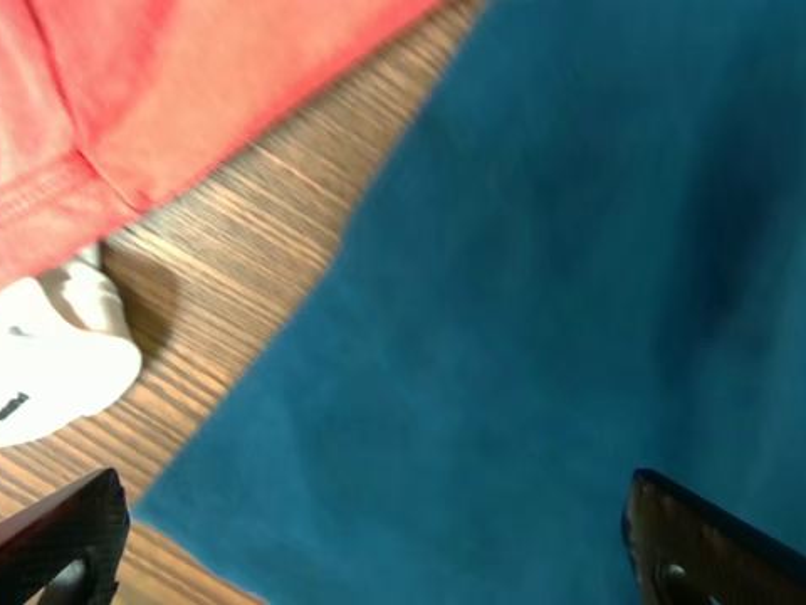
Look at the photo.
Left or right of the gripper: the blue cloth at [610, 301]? right
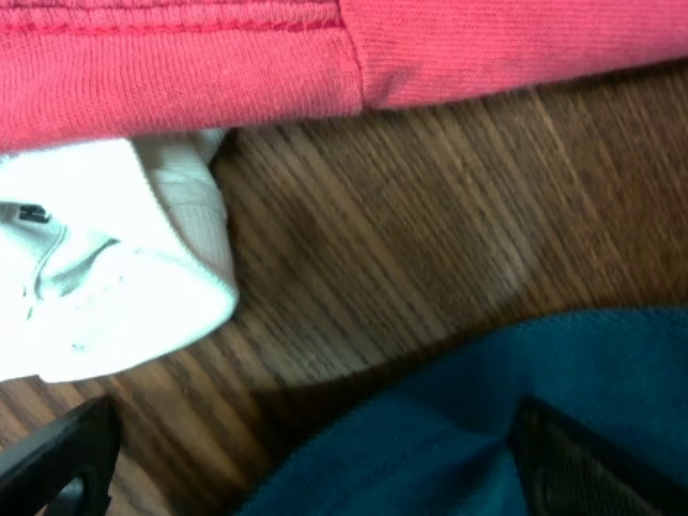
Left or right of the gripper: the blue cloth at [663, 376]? right
